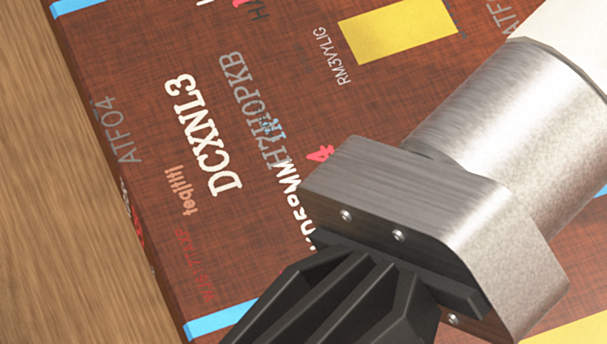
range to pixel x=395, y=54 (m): 1.089
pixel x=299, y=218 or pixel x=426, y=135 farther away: pixel x=299, y=218
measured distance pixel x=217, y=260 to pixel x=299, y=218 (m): 0.042
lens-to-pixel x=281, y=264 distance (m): 1.025
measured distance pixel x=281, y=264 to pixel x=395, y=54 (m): 0.126
